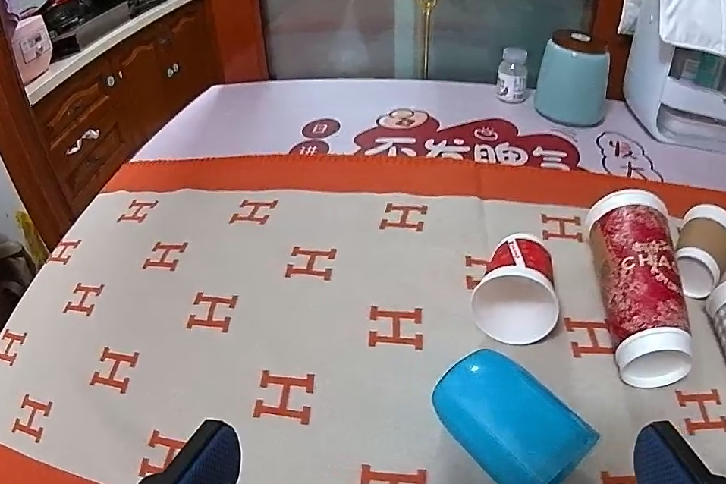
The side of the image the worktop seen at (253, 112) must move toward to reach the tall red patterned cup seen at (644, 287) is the right.
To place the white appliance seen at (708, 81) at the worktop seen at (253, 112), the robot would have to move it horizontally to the left in the image.
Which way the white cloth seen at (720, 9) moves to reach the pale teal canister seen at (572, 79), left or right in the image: left.
